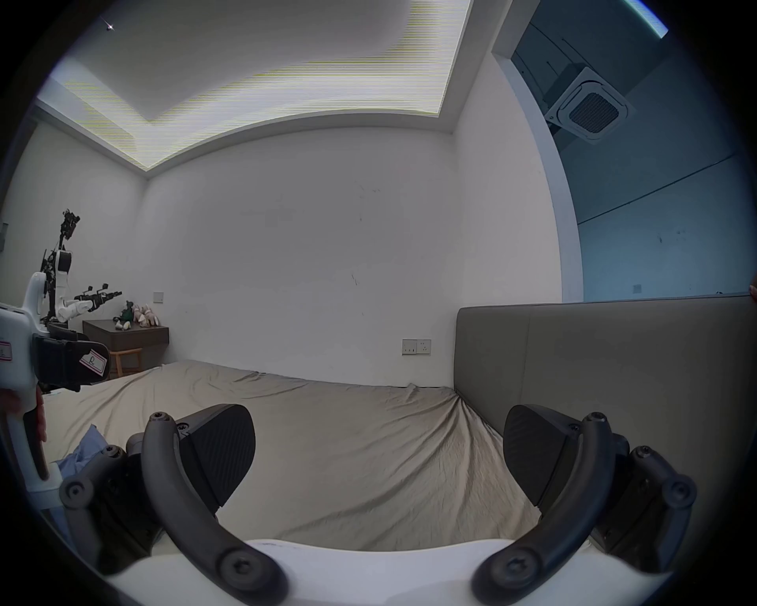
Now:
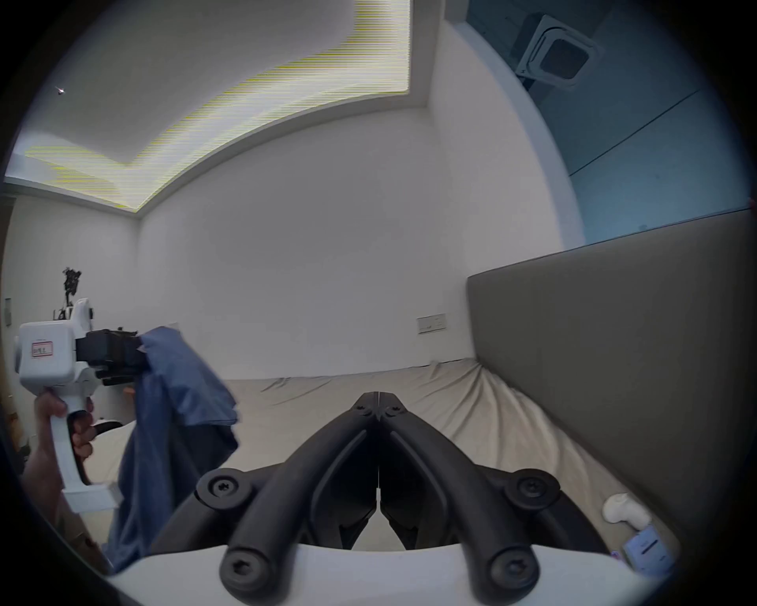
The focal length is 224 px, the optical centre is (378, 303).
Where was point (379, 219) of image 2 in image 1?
[384, 235]
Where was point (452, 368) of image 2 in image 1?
[429, 395]
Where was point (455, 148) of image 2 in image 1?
[473, 180]
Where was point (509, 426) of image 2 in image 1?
[479, 462]
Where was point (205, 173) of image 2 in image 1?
[222, 150]
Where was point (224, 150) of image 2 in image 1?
[247, 132]
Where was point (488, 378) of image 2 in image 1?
[464, 411]
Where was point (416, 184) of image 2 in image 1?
[427, 207]
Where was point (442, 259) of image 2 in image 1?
[438, 286]
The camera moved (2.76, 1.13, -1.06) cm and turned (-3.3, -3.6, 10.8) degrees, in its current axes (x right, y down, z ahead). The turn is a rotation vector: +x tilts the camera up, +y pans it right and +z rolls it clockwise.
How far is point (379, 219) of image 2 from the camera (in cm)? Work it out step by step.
In image 1: (384, 235)
Lens distortion: small
Without the rotation = (384, 235) rotated by (3.3, 3.6, -10.8) degrees = (384, 219)
Parallax in x = 384 − 379 = 5 px, too small to triangulate
Depth ≈ 135.1 cm
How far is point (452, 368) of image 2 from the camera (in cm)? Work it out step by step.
In image 1: (429, 395)
Lens distortion: small
Without the rotation = (429, 395) rotated by (3.3, 3.6, -10.8) degrees = (458, 370)
Parallax in x = 458 − 452 = 6 px, too small to triangulate
Depth ≈ 120.5 cm
